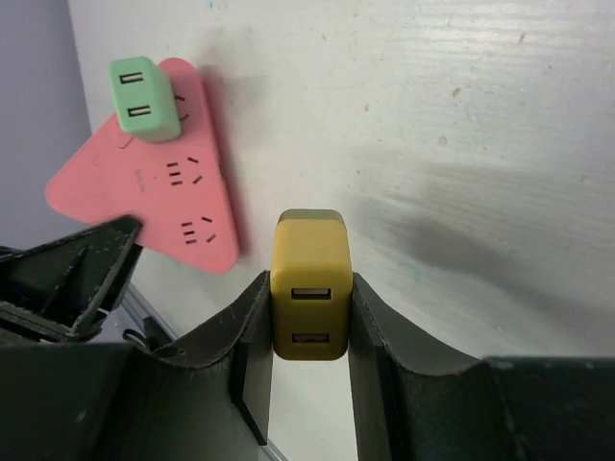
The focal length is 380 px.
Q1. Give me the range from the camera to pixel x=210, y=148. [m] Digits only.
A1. 0.259

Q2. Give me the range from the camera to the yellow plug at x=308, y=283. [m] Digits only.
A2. 0.118

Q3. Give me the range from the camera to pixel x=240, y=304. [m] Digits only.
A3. 0.106

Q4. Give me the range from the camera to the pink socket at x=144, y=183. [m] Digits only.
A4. 0.255

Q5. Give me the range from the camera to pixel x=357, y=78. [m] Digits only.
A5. 0.176

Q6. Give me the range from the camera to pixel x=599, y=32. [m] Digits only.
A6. 0.110

